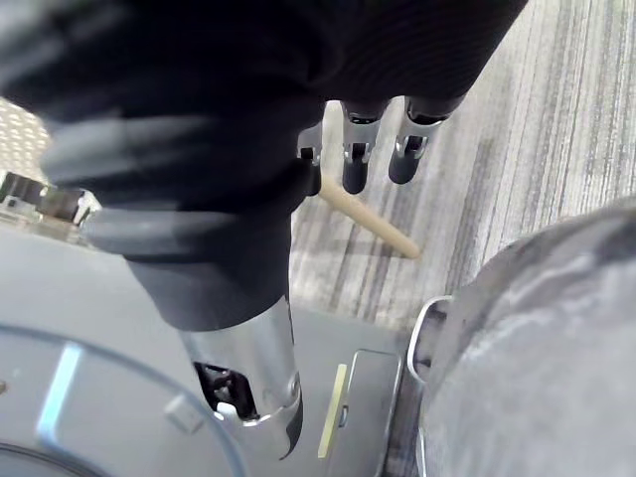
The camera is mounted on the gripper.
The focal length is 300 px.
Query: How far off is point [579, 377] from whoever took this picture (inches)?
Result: I'd estimate 3.2 in.
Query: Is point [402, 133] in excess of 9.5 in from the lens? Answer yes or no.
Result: No
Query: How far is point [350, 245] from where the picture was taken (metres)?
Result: Approximately 0.585 m.
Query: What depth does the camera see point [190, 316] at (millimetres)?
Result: Its depth is about 61 mm.
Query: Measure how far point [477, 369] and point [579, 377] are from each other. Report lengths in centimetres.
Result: The distance is about 2.7 cm.
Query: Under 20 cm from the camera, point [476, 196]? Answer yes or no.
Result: No
